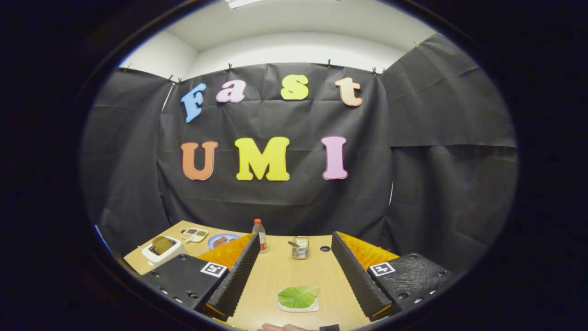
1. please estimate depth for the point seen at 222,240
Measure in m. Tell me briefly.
About 0.653 m.
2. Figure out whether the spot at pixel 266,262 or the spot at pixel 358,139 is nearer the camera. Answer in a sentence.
The spot at pixel 266,262 sits closer.
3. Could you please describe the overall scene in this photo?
A fisheye camera looks over a light wooden table between two dark gripper fingers with orange inner parts. Several small items, including a bottle and a jar-like container, stand on the table. Behind it hang black curtains decorated with large colourful letters.
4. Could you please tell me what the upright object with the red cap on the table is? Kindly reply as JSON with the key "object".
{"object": "bottle"}
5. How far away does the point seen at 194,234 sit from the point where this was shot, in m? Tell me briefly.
Somewhere near 0.634 m.
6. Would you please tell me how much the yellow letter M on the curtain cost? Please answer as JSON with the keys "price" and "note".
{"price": null, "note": "The price can't be told from the photo."}
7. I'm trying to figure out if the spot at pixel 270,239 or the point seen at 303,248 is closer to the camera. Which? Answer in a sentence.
The point seen at 303,248 is nearer.
